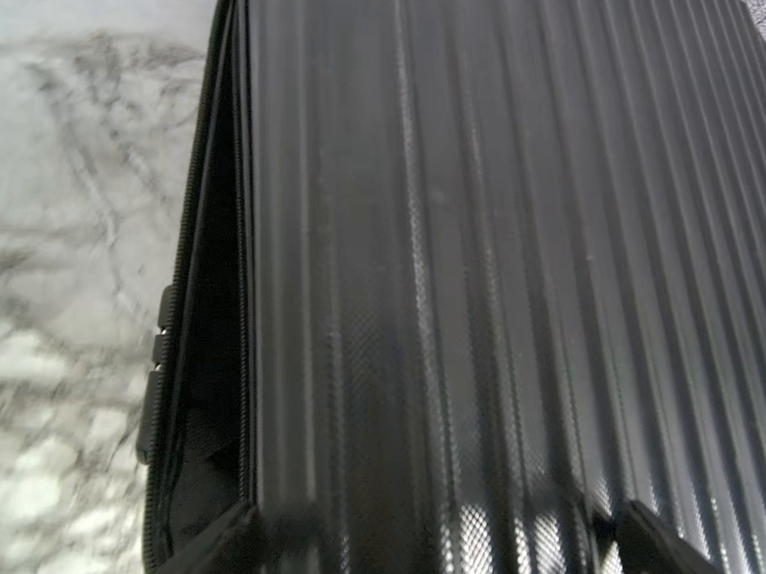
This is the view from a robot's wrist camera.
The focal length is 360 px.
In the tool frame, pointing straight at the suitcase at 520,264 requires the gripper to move up.
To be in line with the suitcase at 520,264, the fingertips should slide 24 millimetres to the right.
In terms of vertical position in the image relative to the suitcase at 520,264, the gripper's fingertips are further down.
